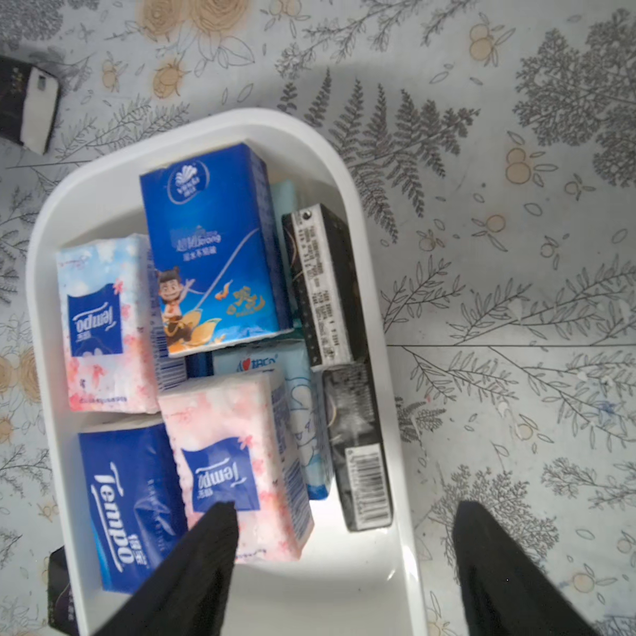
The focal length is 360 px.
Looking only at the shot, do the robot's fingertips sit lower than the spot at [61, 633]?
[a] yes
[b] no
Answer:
b
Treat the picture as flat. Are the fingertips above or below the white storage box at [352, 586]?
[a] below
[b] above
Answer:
b
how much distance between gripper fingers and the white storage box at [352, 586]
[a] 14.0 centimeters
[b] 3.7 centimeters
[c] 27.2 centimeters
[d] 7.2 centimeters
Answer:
a
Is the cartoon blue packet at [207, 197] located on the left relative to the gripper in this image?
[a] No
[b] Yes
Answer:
b
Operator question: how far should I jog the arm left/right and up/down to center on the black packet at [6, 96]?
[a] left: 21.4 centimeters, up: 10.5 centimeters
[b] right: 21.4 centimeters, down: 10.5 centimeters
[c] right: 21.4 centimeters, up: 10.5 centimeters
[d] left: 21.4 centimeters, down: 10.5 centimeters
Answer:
a
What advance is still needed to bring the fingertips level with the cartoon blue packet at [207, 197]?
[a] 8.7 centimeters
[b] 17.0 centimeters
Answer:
a
